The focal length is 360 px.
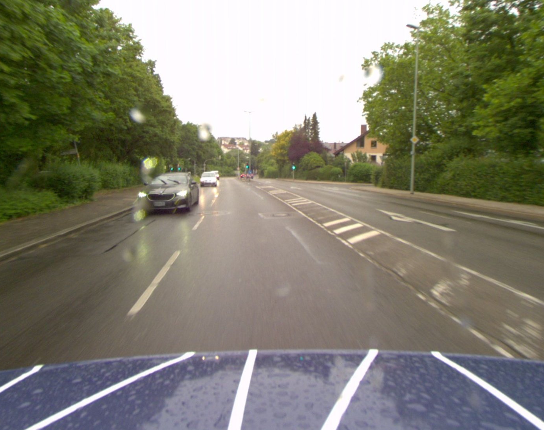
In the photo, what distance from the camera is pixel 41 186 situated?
13.8 metres

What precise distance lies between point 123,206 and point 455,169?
57.6 ft

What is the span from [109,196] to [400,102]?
21.4 meters

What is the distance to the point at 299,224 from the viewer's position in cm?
1062

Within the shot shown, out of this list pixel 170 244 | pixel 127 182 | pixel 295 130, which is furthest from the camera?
pixel 295 130

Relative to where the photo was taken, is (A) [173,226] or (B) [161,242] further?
(A) [173,226]

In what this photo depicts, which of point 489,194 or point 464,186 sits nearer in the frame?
point 489,194

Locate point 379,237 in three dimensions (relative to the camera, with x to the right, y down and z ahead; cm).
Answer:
(252, 49, 868)

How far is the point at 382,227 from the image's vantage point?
10.3m

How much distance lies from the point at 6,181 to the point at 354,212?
45.0ft

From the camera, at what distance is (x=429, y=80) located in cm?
2280

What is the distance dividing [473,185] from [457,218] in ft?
22.7

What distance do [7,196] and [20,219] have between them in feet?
2.78

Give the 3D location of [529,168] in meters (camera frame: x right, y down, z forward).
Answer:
(10.66, -2.01, 15.27)

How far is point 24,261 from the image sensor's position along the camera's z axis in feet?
22.8

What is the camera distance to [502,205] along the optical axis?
16.9 meters

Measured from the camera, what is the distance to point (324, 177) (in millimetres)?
53523

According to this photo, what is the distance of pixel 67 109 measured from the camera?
9.57 m

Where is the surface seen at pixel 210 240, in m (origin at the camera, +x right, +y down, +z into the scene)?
(-1.50, 0.57, 8.56)

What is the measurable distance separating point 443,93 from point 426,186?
21.8 ft

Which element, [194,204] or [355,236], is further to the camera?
[194,204]

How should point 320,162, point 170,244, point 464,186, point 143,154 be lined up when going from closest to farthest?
point 170,244
point 464,186
point 143,154
point 320,162

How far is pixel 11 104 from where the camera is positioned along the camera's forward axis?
7.81 meters
